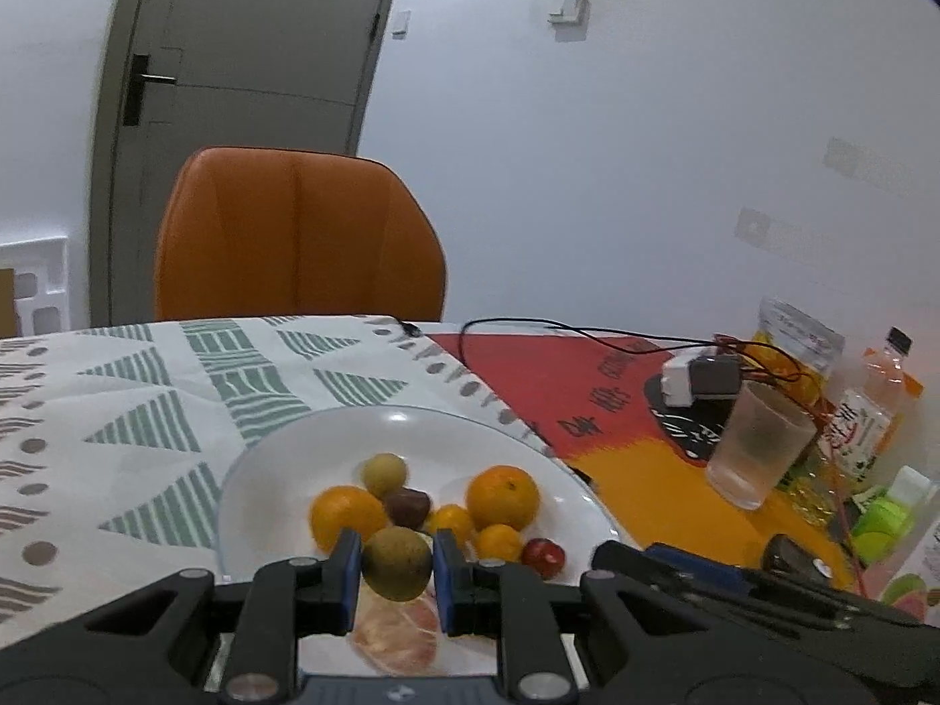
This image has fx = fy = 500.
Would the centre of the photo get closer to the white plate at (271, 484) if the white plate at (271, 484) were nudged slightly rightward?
yes
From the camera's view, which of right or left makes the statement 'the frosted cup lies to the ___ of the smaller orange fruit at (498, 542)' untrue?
left
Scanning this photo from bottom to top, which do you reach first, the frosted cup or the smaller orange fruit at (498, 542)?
the smaller orange fruit
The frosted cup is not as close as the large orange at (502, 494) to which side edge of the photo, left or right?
left
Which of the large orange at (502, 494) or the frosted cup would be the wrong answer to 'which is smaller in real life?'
the frosted cup
